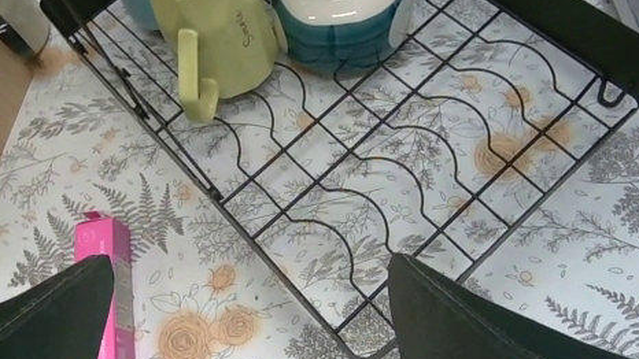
If this picture were projected onto a translucent screen, which side would the yellow-green mug be on for someone watching from behind it: left or right? right
Is the yellow-green mug closer to the left or right edge of the photo? left
